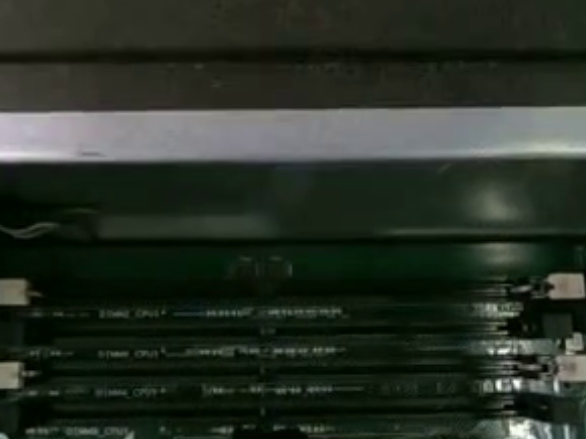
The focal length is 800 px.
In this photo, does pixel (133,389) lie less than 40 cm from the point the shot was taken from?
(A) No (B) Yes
B
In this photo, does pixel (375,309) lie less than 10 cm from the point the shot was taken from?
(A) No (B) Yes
A
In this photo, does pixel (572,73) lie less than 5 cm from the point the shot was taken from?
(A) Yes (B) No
B
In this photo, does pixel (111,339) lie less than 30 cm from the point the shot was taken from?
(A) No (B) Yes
B
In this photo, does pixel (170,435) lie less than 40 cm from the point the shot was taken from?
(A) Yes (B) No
A
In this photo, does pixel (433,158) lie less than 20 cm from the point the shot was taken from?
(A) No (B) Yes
B
